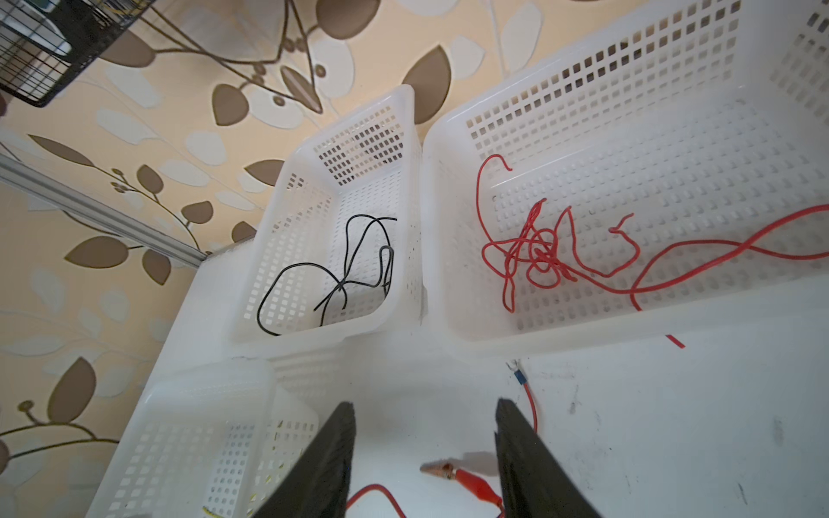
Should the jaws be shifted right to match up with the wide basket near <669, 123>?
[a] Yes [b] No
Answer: [a] Yes
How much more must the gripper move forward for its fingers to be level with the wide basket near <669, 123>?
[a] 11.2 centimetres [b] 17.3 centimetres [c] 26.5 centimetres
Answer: [c] 26.5 centimetres
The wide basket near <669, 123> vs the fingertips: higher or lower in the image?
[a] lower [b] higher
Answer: [b] higher
